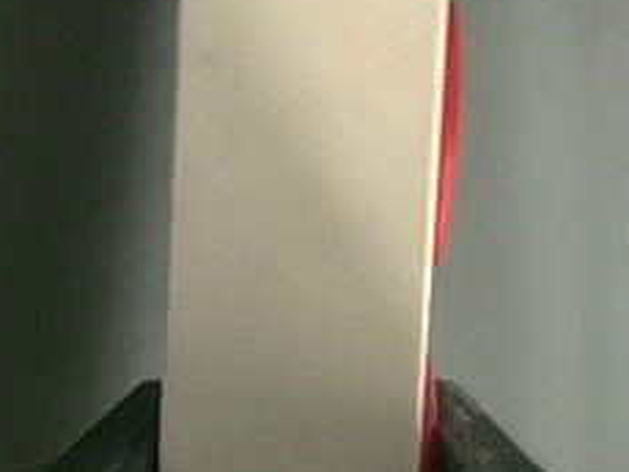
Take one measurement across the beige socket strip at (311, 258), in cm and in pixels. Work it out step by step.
Physical size ≈ 2.7 cm
Endpoints: (175, 253), (430, 264)
Size in the image = sqrt((430 - 175)^2 + (264 - 253)^2) = 255 px
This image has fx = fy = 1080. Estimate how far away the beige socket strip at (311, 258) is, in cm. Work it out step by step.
Distance = focal length * physical size / size in the image = 1080 * 2.7 / 255 = 11.4 cm
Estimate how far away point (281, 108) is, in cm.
11.1
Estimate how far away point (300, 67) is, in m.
0.11
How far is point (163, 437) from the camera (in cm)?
11.3
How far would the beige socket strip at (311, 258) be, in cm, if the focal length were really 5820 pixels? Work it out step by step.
Distance = focal length * physical size / size in the image = 5820 * 2.7 / 255 = 61.6 cm
